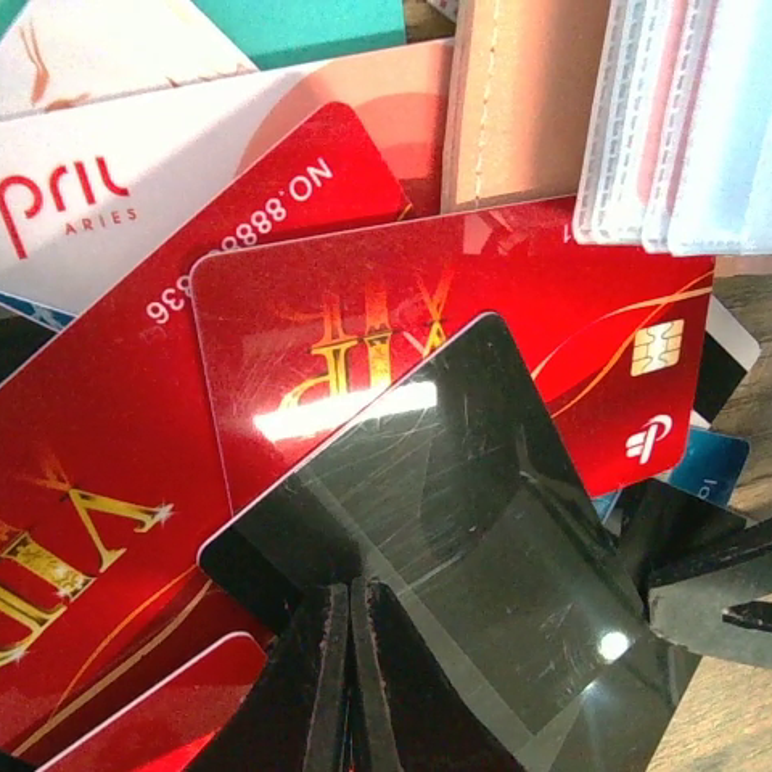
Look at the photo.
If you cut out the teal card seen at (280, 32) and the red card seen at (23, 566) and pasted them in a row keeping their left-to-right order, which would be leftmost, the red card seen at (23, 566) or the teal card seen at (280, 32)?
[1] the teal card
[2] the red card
[2]
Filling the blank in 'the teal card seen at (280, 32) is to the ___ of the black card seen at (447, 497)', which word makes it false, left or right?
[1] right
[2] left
[1]
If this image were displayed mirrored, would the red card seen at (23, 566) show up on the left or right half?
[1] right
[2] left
[1]
